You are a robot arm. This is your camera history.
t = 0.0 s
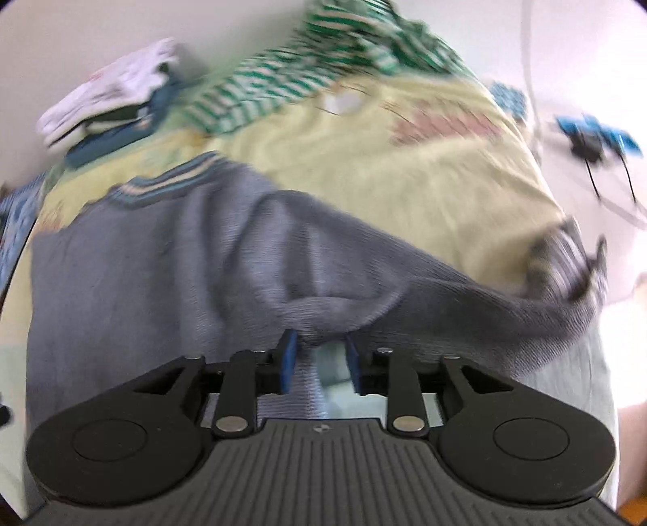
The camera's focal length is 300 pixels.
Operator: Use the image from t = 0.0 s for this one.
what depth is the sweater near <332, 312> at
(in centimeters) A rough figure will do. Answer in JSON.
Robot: {"value_cm": 16}
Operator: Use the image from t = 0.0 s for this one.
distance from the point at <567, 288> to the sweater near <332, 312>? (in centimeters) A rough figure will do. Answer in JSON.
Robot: {"value_cm": 16}
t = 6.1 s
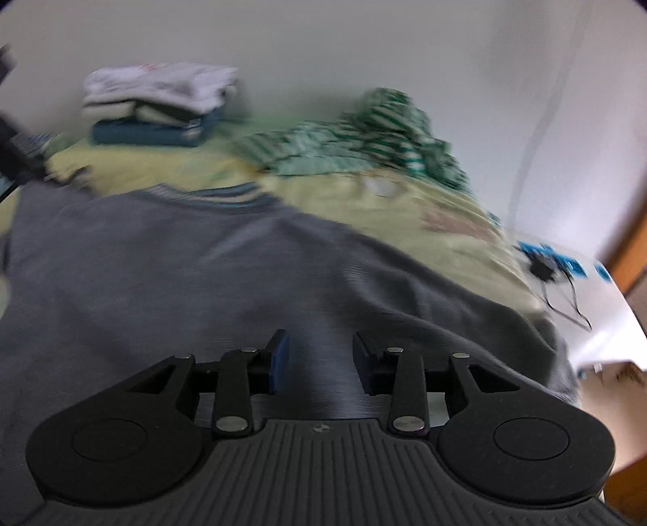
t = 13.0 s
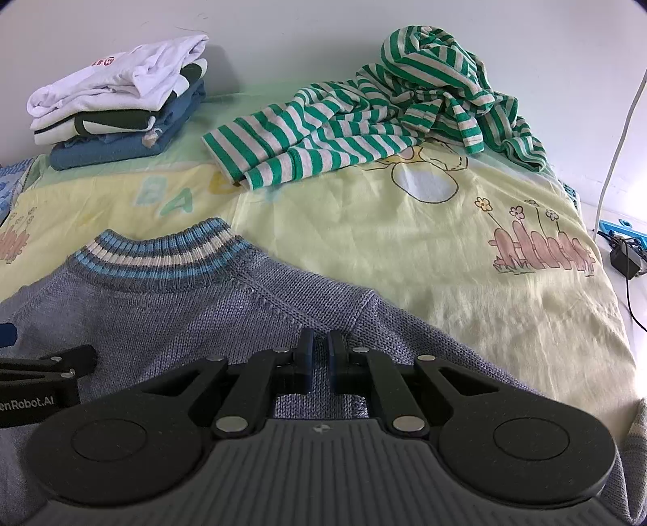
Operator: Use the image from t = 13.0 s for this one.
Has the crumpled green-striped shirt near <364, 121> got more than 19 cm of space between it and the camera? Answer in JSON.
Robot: {"value": true}
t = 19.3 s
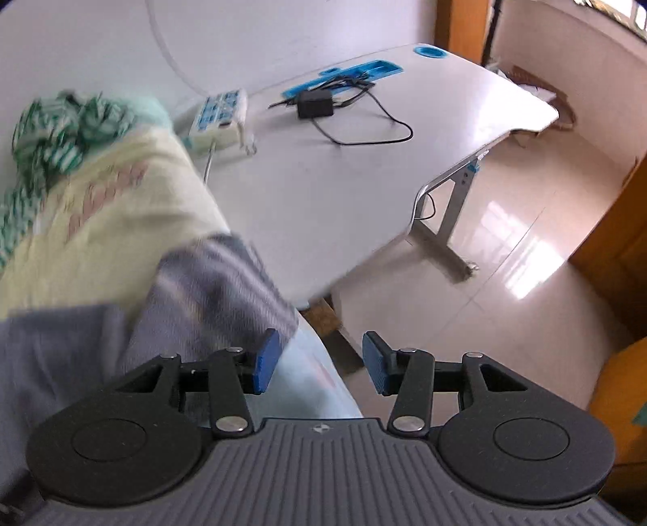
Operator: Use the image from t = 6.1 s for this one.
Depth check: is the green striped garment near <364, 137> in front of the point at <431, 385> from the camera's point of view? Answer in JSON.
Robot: {"value": false}
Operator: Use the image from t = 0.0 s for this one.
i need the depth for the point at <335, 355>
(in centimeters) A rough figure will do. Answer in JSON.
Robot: {"value_cm": 16}
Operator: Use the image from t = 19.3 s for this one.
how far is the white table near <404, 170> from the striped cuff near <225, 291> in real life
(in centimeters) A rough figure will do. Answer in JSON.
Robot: {"value_cm": 33}
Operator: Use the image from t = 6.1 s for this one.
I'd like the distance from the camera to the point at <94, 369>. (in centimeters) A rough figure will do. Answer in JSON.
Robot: {"value_cm": 15}
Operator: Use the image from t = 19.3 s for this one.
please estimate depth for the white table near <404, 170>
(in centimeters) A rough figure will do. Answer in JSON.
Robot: {"value_cm": 42}
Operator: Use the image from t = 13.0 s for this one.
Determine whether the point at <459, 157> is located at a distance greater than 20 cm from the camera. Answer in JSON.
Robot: {"value": true}
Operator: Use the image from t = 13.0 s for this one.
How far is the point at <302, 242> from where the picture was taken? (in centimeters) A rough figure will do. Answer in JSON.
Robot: {"value_cm": 22}
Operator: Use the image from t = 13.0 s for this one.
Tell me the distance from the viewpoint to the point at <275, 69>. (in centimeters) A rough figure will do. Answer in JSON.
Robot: {"value_cm": 40}
